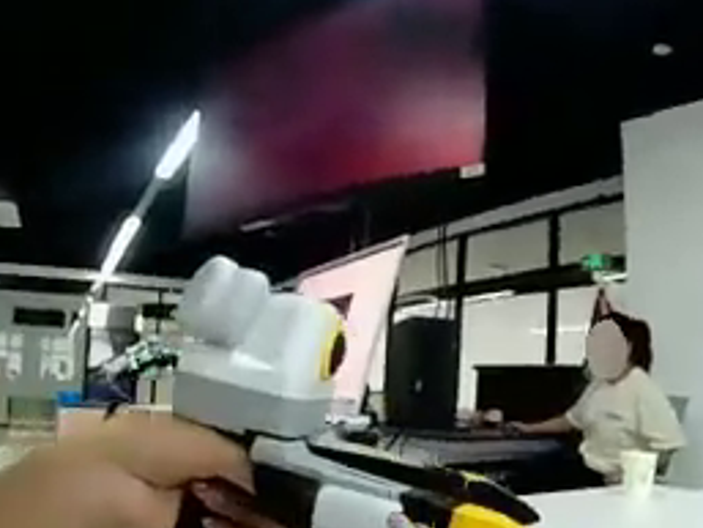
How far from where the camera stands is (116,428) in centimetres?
23.8

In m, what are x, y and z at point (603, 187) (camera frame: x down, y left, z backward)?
(-0.622, -1.773, -3.903)

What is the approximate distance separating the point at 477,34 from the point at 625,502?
79.0 cm

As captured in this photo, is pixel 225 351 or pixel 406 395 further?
pixel 406 395

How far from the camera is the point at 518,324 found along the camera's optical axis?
4.382 metres

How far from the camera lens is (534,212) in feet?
14.515

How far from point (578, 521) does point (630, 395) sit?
163.4 centimetres

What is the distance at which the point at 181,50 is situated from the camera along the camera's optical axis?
309.1 centimetres

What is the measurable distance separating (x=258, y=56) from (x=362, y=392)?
663 millimetres

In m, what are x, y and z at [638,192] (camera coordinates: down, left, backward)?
(-0.460, -1.547, -2.920)

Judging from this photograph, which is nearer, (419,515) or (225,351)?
(419,515)

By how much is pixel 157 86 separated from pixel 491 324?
3.126m

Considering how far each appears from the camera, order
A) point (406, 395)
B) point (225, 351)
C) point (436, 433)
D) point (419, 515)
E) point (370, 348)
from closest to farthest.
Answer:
point (419, 515) < point (225, 351) < point (370, 348) < point (436, 433) < point (406, 395)

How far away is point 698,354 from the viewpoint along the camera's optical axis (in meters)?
2.472

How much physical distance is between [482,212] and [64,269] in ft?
14.468

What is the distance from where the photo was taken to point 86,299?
5.931m

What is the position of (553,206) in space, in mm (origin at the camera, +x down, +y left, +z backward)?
(-486, -1520, -4257)

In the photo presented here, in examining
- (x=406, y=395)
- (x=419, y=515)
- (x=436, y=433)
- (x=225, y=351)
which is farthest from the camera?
(x=406, y=395)

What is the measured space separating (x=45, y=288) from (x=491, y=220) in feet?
15.311

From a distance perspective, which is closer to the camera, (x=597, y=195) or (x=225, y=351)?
(x=225, y=351)

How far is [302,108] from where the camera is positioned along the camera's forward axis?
2.939 ft

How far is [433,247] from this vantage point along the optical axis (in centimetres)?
541.2

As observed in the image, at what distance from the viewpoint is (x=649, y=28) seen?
7.764 feet
